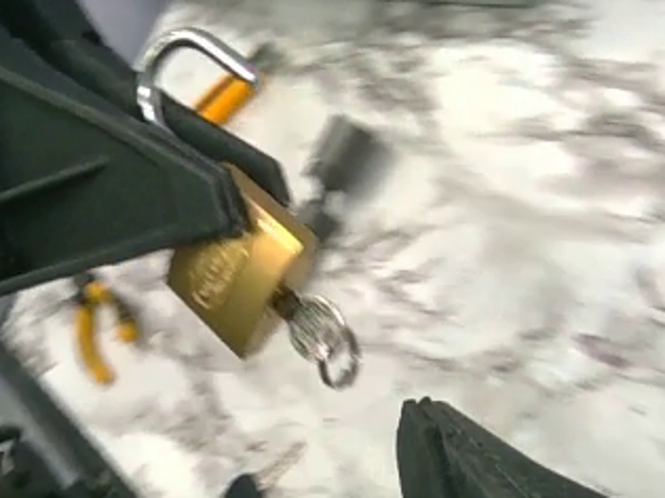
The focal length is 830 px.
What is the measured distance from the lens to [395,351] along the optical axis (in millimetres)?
438

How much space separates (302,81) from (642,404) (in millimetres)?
329

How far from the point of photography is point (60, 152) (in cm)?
20.2

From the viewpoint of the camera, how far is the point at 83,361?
60.5 centimetres

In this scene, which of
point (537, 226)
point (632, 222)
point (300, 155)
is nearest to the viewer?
point (632, 222)

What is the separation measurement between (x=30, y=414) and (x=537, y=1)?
0.481 metres

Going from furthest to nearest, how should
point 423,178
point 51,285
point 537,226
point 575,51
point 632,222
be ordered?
1. point 51,285
2. point 423,178
3. point 575,51
4. point 537,226
5. point 632,222

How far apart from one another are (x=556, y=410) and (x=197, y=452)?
233 millimetres

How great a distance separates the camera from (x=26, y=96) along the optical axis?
8.01 inches

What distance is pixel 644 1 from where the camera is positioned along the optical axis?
1.401 ft

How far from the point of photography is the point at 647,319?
36.2 centimetres

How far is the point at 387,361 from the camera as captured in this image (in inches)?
17.32

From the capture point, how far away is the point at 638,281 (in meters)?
0.371

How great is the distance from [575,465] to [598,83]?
0.613ft

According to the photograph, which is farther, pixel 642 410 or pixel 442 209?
pixel 442 209

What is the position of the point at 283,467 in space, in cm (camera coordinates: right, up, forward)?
(-2.7, -12.2, 45.5)

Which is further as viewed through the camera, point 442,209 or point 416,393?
point 442,209

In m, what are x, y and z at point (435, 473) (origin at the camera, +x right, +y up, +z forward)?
(0.016, -0.035, 0.127)

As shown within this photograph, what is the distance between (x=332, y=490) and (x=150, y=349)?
204mm

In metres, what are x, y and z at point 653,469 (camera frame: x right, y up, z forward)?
(0.126, -0.087, 0.335)

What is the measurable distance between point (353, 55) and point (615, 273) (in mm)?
249

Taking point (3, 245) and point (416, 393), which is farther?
point (416, 393)

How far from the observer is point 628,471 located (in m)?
0.341
